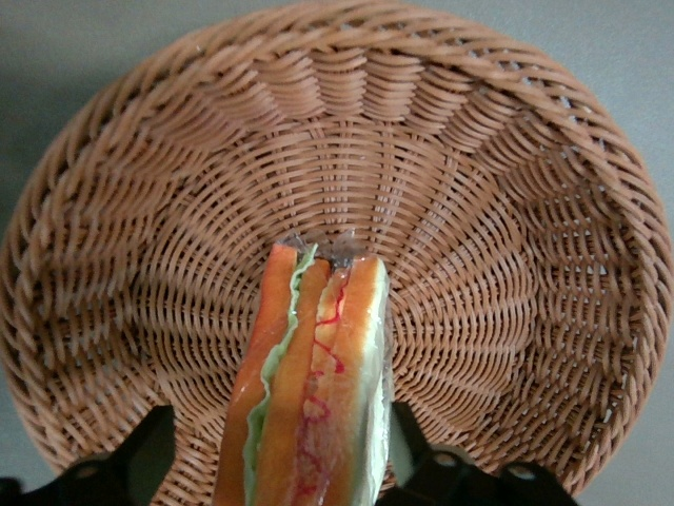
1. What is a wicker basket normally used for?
It is normally used for holding or carrying things such as bread or fruit.
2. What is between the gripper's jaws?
A hot dog-style sandwich in clear plastic wrap is between the jaws.
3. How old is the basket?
Can't tell from the photo.
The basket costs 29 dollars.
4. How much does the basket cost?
The basket costs 29 dollars.
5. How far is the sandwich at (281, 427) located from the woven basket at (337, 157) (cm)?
11.6
